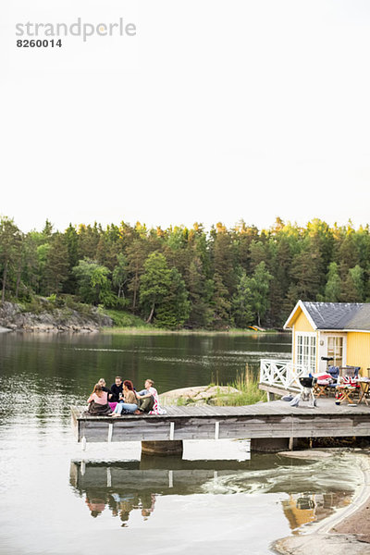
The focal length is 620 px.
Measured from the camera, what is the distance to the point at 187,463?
1653cm

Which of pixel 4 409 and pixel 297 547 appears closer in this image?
pixel 297 547

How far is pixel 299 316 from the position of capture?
24125mm

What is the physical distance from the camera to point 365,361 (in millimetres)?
21125

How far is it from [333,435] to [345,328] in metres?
5.81

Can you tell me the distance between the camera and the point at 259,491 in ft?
45.3

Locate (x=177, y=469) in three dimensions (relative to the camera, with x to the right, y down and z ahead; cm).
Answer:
(-20, 492, 1591)

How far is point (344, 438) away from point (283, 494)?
219 inches

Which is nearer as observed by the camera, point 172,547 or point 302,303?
point 172,547

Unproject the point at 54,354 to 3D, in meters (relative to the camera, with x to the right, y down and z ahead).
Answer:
(-10.31, 6.09, 48.91)

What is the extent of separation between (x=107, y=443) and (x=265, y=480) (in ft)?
19.3

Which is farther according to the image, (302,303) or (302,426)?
(302,303)

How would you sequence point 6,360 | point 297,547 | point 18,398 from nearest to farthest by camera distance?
point 297,547 → point 18,398 → point 6,360

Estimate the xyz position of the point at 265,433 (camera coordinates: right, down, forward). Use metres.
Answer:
(2.14, 4.18, 16.64)

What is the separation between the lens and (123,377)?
35375 mm

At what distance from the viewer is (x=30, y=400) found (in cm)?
2709

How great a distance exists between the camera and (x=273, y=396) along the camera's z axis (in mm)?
25516

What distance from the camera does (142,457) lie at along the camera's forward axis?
1700 centimetres

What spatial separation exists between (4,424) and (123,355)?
2837cm

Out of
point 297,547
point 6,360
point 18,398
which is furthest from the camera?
point 6,360

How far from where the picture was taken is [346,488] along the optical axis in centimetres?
1372

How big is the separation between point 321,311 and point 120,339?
5429cm

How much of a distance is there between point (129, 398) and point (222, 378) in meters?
21.1
